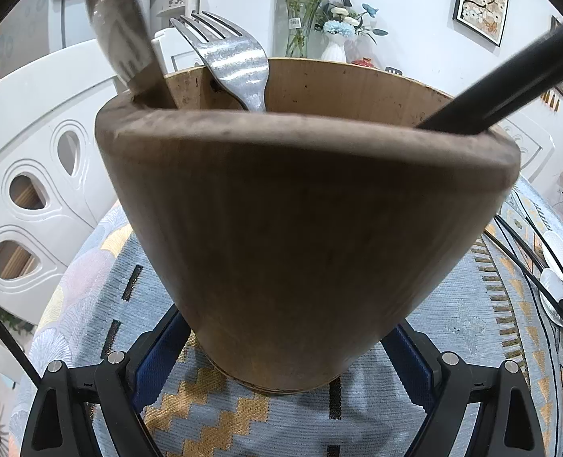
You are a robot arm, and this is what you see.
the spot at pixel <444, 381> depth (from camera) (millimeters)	57
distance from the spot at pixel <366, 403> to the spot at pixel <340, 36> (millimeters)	967
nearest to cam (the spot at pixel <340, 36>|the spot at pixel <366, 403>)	spot at pixel <366, 403>
